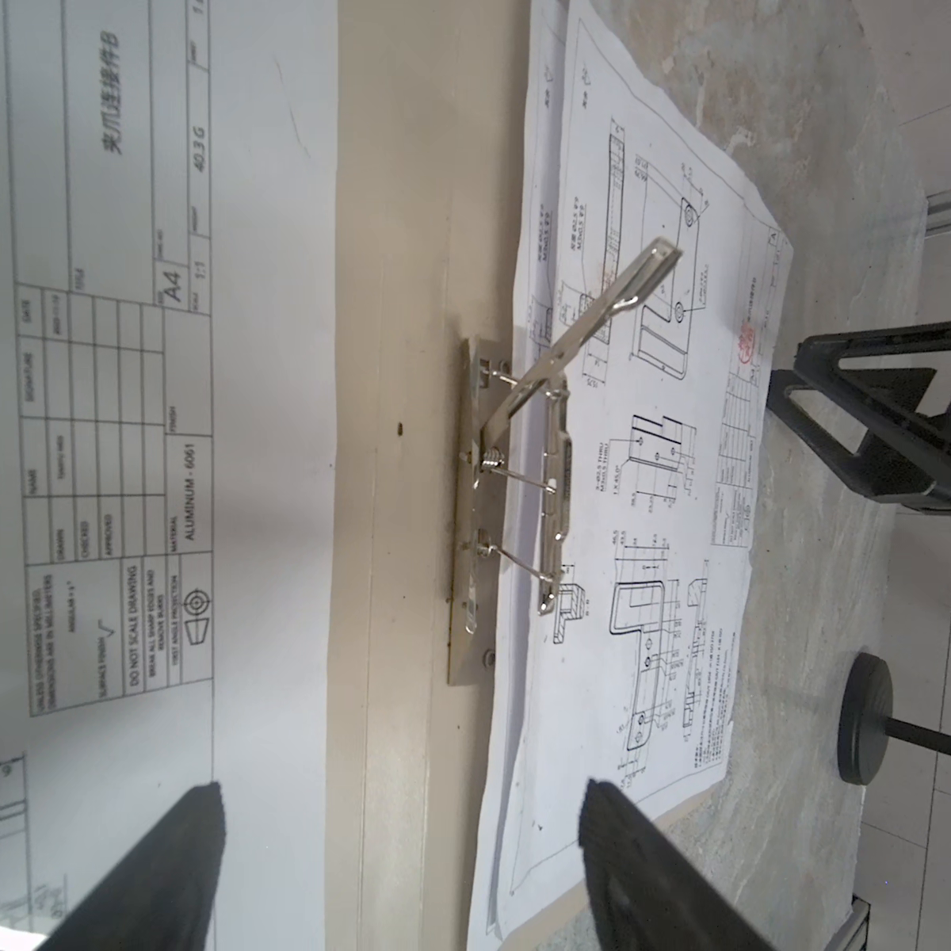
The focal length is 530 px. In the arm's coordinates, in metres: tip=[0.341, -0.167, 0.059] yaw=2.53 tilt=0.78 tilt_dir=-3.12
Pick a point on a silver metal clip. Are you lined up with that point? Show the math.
Silver metal clip: at (485, 427)
Spot straight below the gripper: (279, 718)
Error right in the image ≈ 0.061 m
Error up in the image ≈ 0.070 m
Image right, in the arm's axes = (cos(yaw), sin(yaw)) = (cos(2.53), sin(2.53)) = (-0.819, 0.574)
Image up, in the arm's axes = (-sin(yaw), cos(yaw)) = (-0.574, -0.819)
Move = error right × image right + error up × image up = 0.061 × (-0.819, 0.574) + 0.070 × (-0.574, -0.819) = (-0.090, -0.022) m
New position = tip + move = (0.341, -0.167) + (-0.090, -0.022) = (0.251, -0.189) m
Length of the move = √((-0.090)² + (-0.022)²) = 0.093 m
Lined up (within 0.02 m)? 0.093 ≥ 0.02, so no
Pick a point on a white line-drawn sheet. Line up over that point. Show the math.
White line-drawn sheet: at (616, 678)
Spot straight below the gripper: (279, 718)
Error right in the image ≈ 0.155 m
Error up in the image ≈ -0.024 m (measured parallel to the ground, though from here the point appears above the landing spot)
Image right, in the arm's axes = (cos(yaw), sin(yaw)) = (cos(2.53), sin(2.53)) = (-0.819, 0.574)
Image up, in the arm's axes = (-sin(yaw), cos(yaw)) = (-0.574, -0.819)
Move = error right × image right + error up × image up = 0.155 × (-0.819, 0.574) + (-0.024) × (-0.574, -0.819) = (-0.113, 0.109) m
New position = tip + move = (0.341, -0.167) + (-0.113, 0.109) = (0.228, -0.058) m
Length of the move = √((-0.113)² + 0.109²) = 0.157 m
Lined up before moving (within 0.02 m)? 0.157 ≥ 0.02, so no
